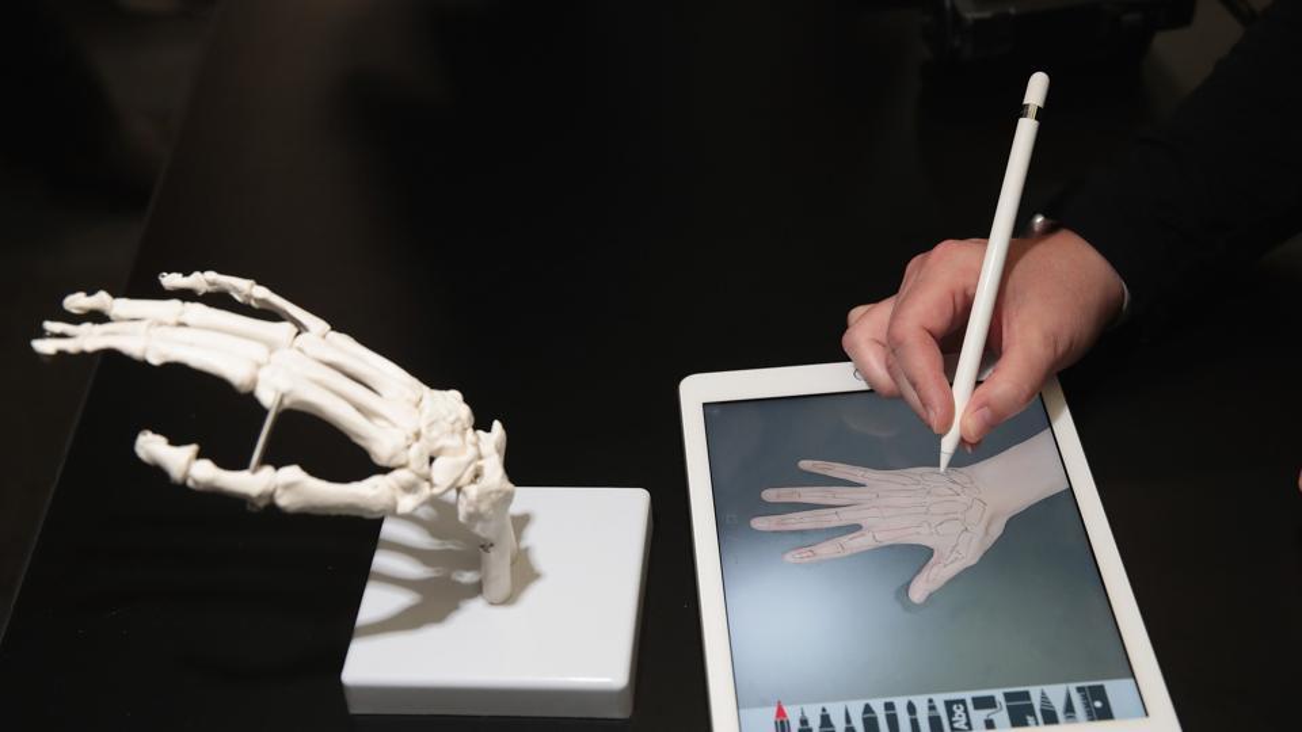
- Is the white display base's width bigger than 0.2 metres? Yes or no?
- No
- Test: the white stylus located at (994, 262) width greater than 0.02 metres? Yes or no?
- No
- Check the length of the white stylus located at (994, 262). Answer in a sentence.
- The longest side of the white stylus located at (994, 262) is approximately 0.171 metres.
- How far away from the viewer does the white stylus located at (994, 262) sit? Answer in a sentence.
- From the lens, the white stylus located at (994, 262) is about 0.694 metres away.
